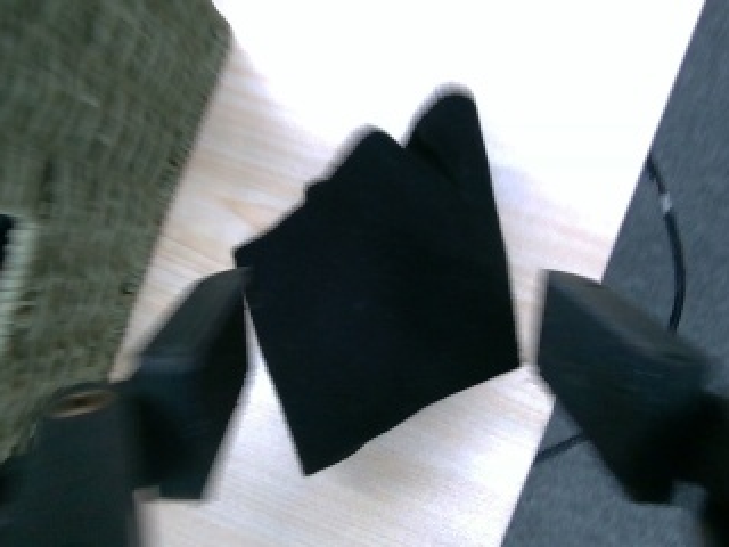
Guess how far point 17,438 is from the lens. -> 15.3 centimeters
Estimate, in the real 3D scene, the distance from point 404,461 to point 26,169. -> 15.7 centimeters
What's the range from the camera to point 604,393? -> 7.7 centimeters
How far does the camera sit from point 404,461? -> 19.1 centimeters
